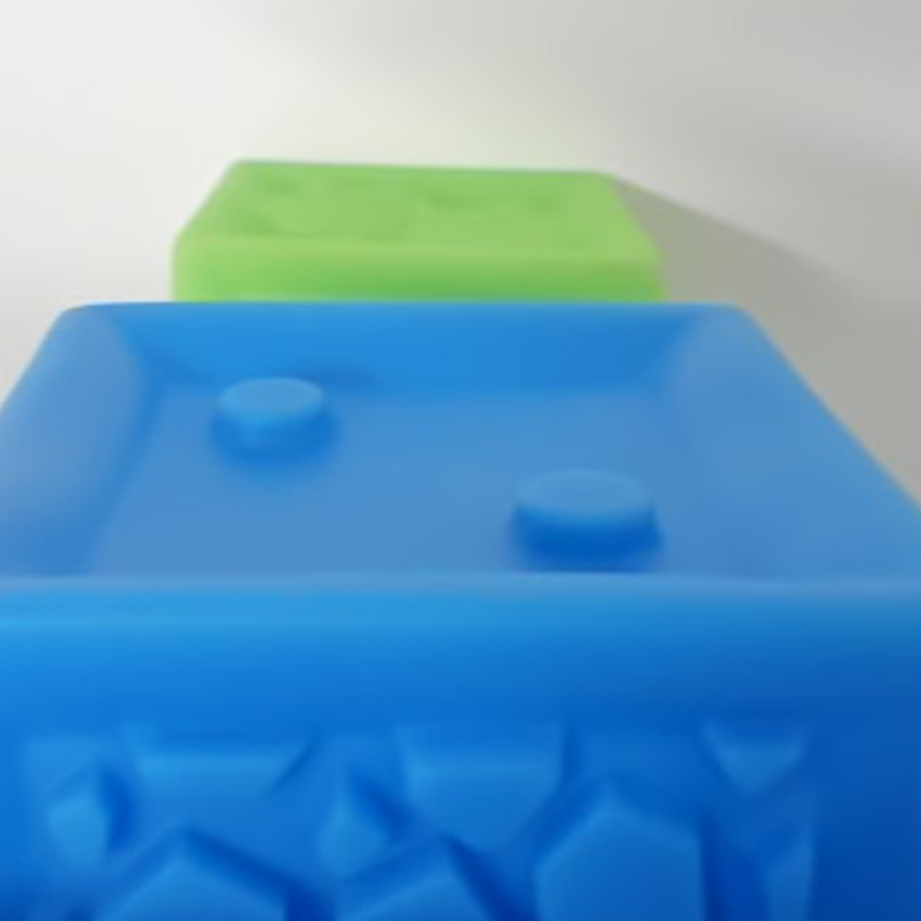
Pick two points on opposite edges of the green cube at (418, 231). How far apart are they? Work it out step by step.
Physical size ≈ 5.3 cm
Opposite edges: (186, 230), (643, 233)
Size in pixels = √((643 - 186)² + (233 - 230)²) = 457 px
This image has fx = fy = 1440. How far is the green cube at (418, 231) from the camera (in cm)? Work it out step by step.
Distance from the camera = focal length · physical size / size in pixels = 1440 · 5.3 / 457 = 16.7 cm
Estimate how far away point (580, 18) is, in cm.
19.8
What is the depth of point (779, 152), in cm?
20.3
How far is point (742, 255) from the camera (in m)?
0.207
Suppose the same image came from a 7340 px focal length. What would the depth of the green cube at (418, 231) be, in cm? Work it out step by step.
Distance from the camera = focal length · physical size / size in pixels = 7340 · 5.3 / 457 = 85.1 cm
